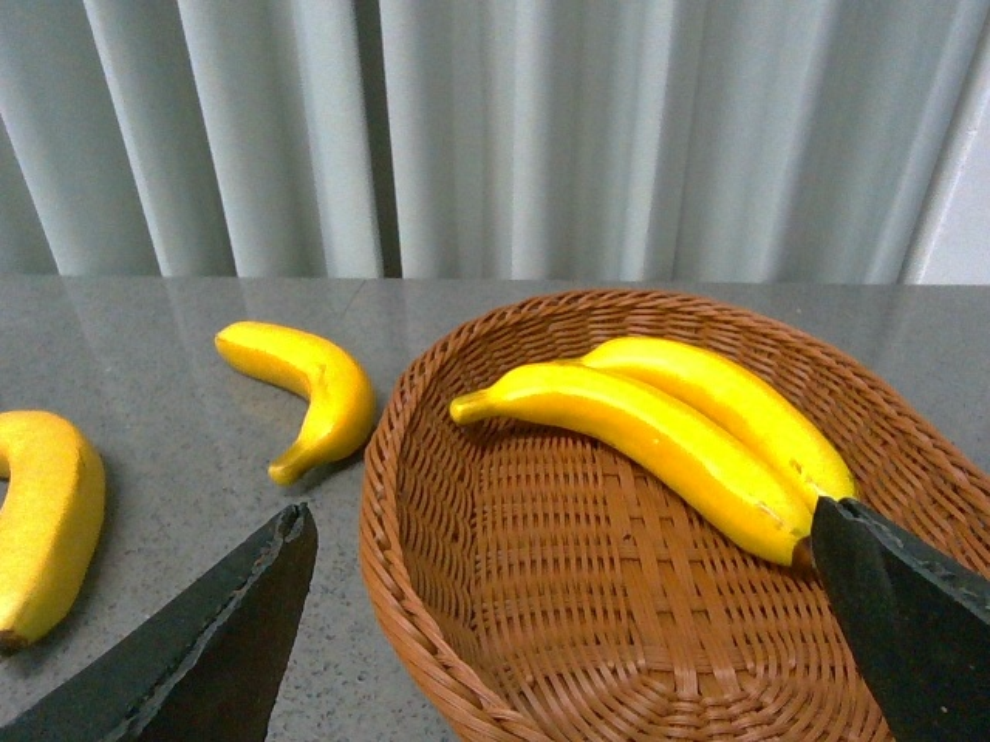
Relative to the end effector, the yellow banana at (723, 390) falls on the right.
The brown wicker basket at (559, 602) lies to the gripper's right.
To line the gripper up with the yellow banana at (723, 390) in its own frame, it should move 12.0 cm right and 11.1 cm down.
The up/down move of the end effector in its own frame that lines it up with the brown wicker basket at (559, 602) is 15.2 cm down.
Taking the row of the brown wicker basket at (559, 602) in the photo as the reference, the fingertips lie above it.
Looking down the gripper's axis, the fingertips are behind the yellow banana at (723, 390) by 22.4 cm.
